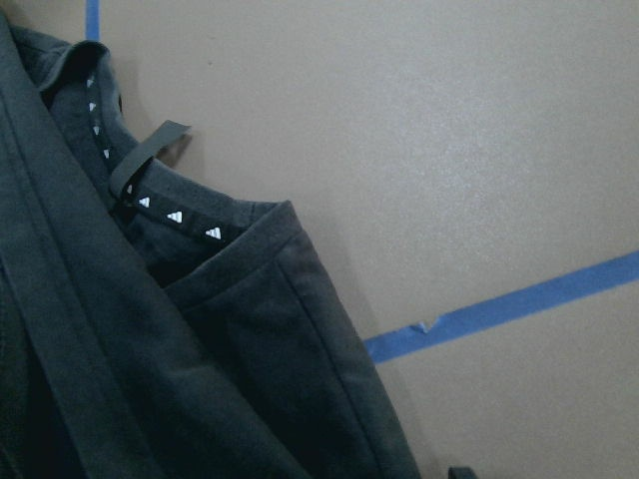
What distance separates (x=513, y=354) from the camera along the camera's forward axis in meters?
0.162

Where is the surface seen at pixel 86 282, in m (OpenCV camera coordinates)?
(-0.095, 0.018, 0.186)

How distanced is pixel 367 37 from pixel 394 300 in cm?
14.9

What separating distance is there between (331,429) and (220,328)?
0.057 meters

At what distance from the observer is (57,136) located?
24.0 centimetres

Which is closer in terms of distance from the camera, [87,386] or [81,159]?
[87,386]

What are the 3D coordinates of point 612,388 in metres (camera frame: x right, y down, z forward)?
(0.096, 0.050, 0.151)

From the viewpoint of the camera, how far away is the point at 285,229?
0.188 m

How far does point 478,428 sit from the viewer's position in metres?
0.154

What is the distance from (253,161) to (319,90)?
2.04 inches

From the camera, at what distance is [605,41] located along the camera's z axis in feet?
0.702

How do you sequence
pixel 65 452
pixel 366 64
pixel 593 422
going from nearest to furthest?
pixel 593 422 < pixel 65 452 < pixel 366 64

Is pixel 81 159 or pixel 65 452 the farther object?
pixel 81 159

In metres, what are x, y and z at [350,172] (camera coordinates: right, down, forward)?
(0.014, -0.030, 0.212)

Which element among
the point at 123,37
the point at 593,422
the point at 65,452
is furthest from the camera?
the point at 123,37

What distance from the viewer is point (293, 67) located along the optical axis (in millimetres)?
251

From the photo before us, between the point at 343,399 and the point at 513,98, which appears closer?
the point at 343,399

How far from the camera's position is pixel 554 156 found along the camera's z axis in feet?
0.636

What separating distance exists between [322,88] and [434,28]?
0.067 m

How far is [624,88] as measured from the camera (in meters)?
0.201

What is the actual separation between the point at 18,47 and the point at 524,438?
374 mm

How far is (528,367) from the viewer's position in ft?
0.523

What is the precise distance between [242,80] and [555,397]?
212 mm
